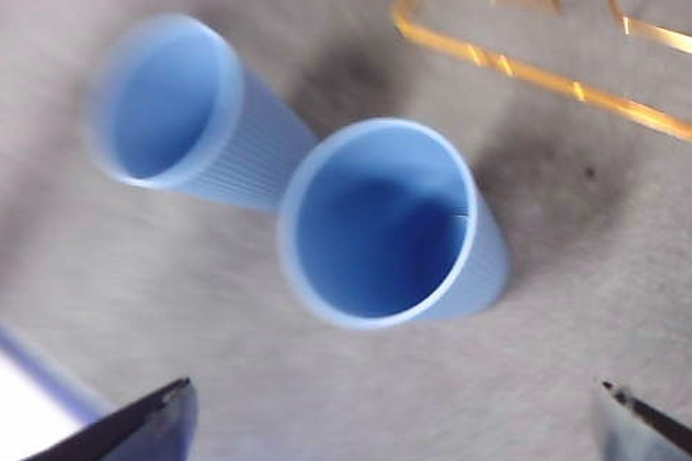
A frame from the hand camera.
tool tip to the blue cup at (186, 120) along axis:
244 mm.
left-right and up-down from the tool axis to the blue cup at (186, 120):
Left 119 mm, up 22 mm.
